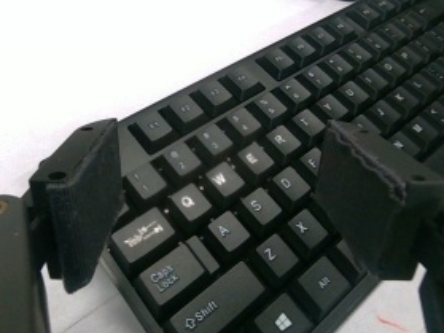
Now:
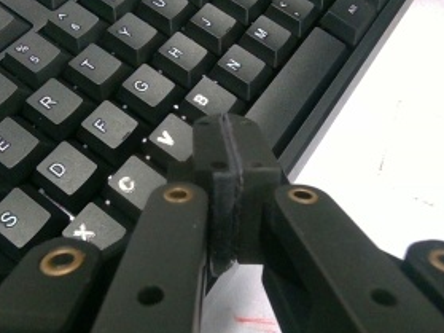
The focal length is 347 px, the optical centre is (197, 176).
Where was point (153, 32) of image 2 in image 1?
[345, 111]
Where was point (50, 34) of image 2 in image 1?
[279, 96]
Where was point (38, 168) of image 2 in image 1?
[274, 179]
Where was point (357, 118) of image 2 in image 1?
out of view
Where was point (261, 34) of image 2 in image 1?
[417, 128]
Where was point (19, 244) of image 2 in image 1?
[263, 222]
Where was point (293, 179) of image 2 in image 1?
hidden
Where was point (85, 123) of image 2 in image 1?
[303, 158]
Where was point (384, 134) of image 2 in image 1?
out of view
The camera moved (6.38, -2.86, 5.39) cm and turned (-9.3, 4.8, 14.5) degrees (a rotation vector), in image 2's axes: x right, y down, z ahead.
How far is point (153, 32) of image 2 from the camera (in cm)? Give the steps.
In image 1: (345, 111)
Lens distortion: small
With the camera's turn undone = (345, 111) rotated by (9.3, -4.8, -14.5) degrees = (290, 21)
Parallax in x = 290 - 153 = 137 px
Pixels from centre = 290 - 197 = 93 px
Depth = (focal length · move right - pixels from centre · move ahead) / parallax = (347 · 6.38 - 93 · 5.39) / 137 = (2213.86 - 501.27) / 137 = 1712.59 / 137 = 12.5 cm
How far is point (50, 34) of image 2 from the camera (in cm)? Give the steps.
In image 1: (279, 96)
Lens distortion: small
With the camera's turn undone = (279, 96) rotated by (9.3, -4.8, -14.5) degrees = (222, 20)
Parallax in x = 222 - 50 = 172 px
Pixels from centre = 222 - 197 = 25 px
Depth = (focal length · move right - pixels from centre · move ahead) / parallax = (347 · 6.38 - 25 · 5.39) / 172 = (2213.86 - 134.75) / 172 = 2079.11 / 172 = 12.1 cm
